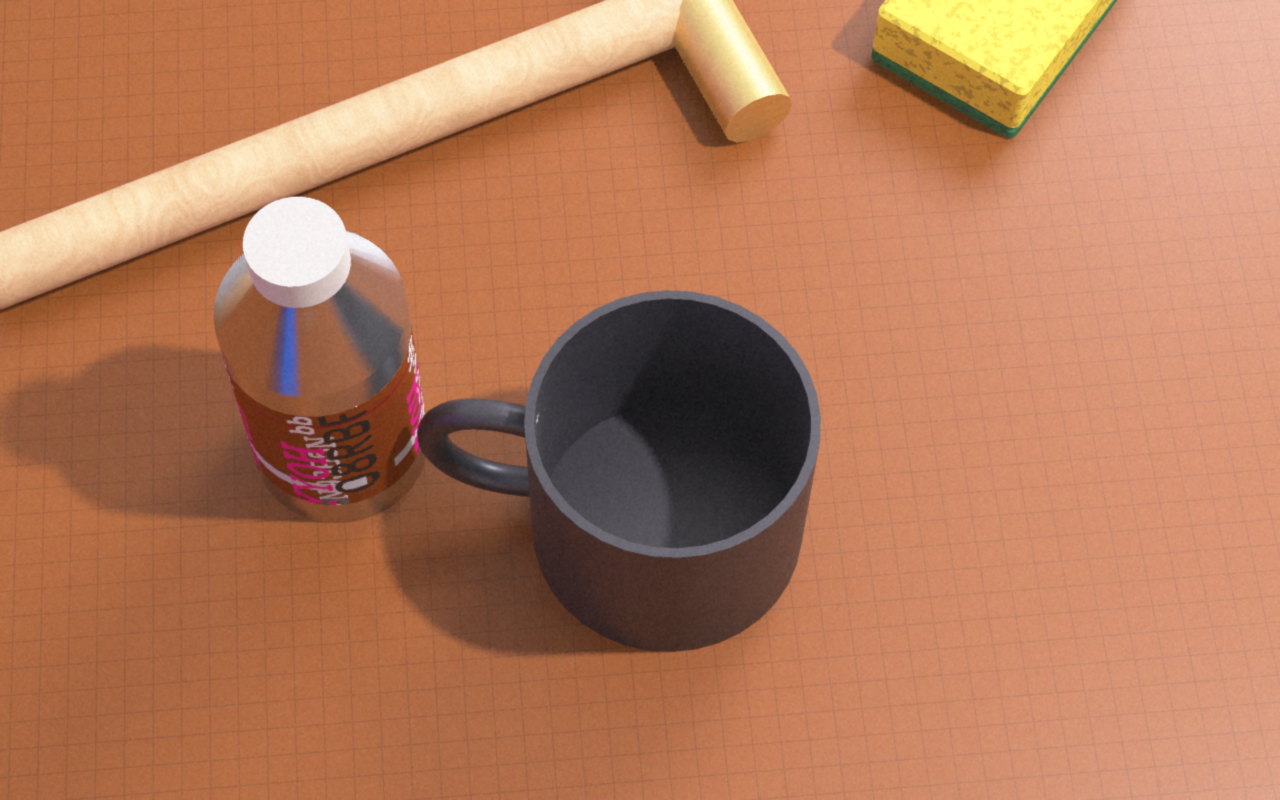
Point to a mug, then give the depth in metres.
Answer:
[656,466], 0.828 metres

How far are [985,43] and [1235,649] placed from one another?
0.232 metres

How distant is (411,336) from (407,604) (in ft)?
0.323

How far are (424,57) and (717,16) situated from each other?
11.1 cm

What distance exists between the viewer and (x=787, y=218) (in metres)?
0.877

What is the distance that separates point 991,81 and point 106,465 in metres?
0.337

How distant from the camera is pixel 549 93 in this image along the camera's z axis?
2.910ft

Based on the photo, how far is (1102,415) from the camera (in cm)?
84.3

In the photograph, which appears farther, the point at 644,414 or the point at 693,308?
the point at 644,414

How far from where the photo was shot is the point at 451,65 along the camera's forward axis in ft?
2.871

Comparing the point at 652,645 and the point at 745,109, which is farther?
the point at 745,109

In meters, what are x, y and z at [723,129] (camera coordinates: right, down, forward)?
(0.030, -0.097, 0.878)

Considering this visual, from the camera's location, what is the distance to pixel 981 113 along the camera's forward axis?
35.06 inches

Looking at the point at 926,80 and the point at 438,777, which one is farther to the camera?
the point at 926,80

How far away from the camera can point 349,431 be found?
2.502 feet

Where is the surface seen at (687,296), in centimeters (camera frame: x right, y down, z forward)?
(1.5, -3.3, 77.0)

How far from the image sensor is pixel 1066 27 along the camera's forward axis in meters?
0.876

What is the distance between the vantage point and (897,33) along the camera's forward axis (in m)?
0.882
